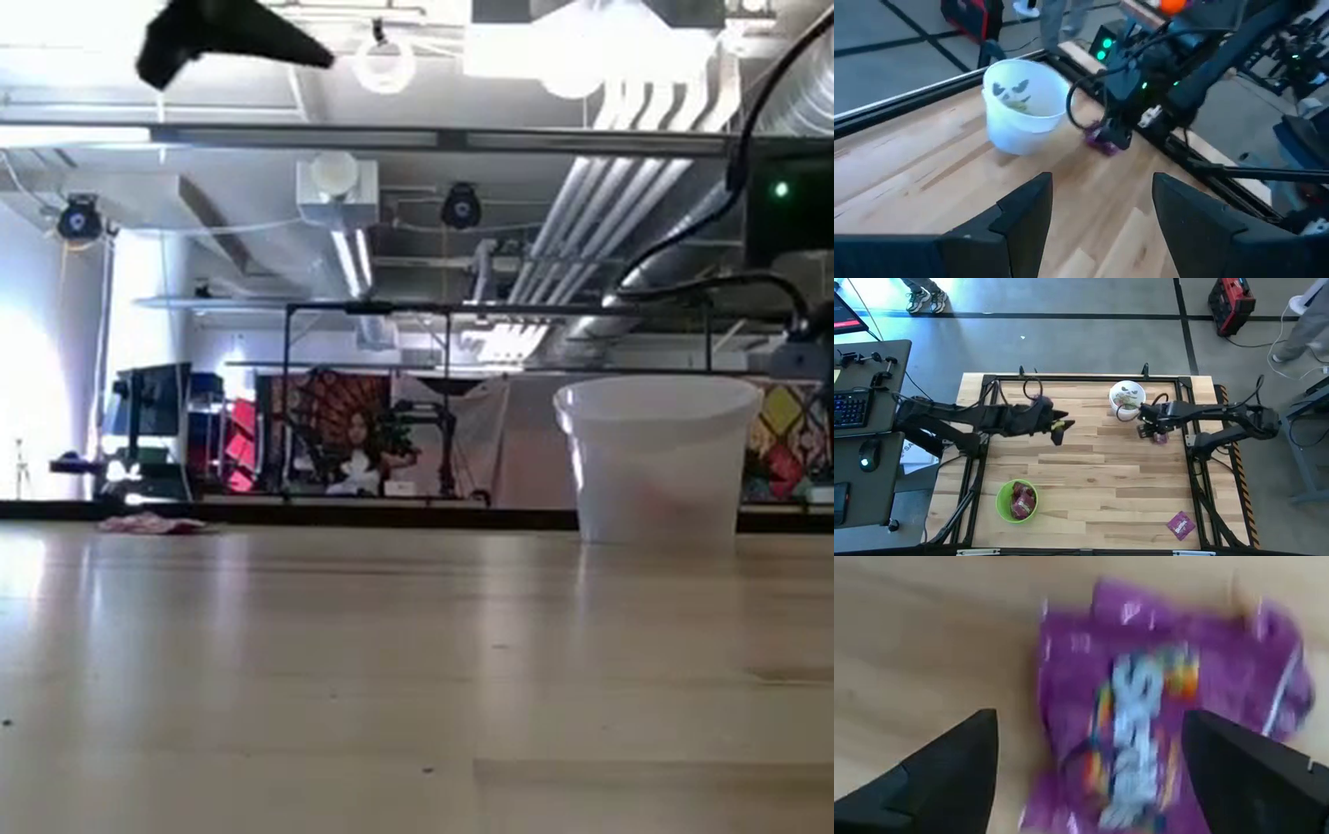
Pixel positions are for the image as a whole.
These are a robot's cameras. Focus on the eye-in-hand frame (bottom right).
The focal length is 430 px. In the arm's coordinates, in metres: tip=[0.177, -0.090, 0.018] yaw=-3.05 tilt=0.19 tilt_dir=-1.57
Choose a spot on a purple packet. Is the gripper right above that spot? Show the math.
Purple packet: at (1165, 732)
Where the gripper would land: (1093, 707)
Error right in the picture ~ 0.021 m
Error up in the picture ~ -0.007 m
Picture right, in the arm's axes = (cos(yaw), sin(yaw)) = (cos(-3.05), sin(-3.05)) = (-0.996, -0.091)
Picture up, in the arm's axes = (-sin(yaw), cos(yaw)) = (0.091, -0.996)
Move = error right * picture right + error up * picture up = 0.021 * (-0.996, -0.091) + (-0.007) * (0.091, -0.996) = (-0.022, 0.005) m
New position = tip + move = (0.177, -0.090) + (-0.022, 0.005) = (0.155, -0.085) m
Length of the move = sqrt((-0.022)**2 + 0.005**2) = 0.023 m
Lined up (within 0.02 m)? 0.023 >= 0.02, so no
